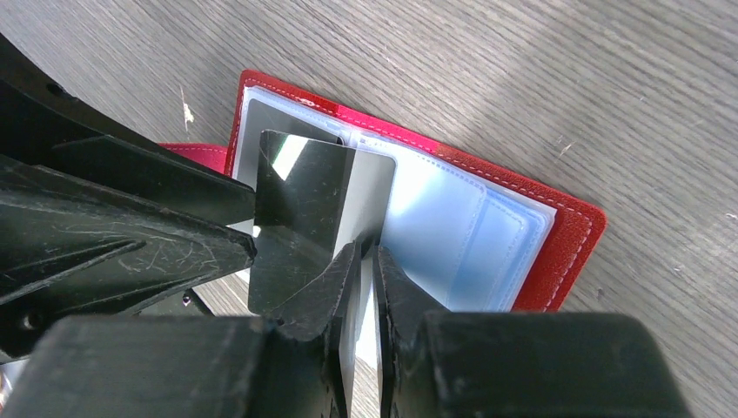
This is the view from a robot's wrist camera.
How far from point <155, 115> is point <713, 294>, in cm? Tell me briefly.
Roughly 26.3 centimeters in a straight line.
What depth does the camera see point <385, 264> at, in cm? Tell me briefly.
About 11.8 centimeters from the camera.
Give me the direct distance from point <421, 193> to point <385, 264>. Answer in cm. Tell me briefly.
That's roughly 3.3 centimeters.
